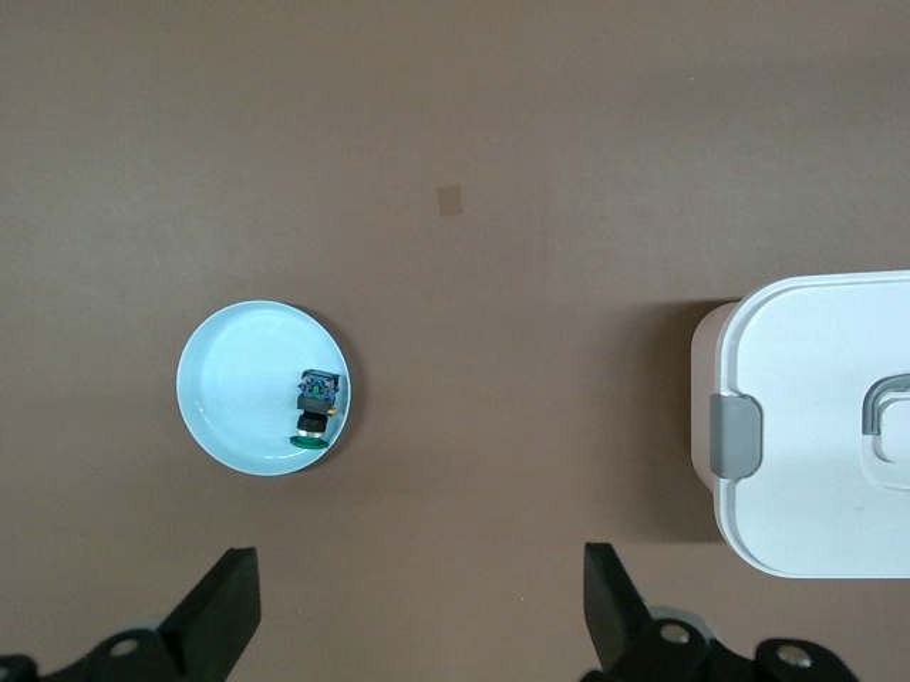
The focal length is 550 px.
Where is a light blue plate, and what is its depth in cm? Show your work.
Pixel: (245, 358)
Edge pixels: (203, 447), (323, 328)
Apparent span = sqrt((323 - 203)^2 + (447 - 328)^2) = 169 px
Physical span ≈ 18.3 cm
Depth = focal length * physical span / apparent span = 550 * 18.3 / 169 = 59.6 cm
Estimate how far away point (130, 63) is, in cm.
56.4
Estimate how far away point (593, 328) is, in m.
0.563
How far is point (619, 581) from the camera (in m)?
0.125
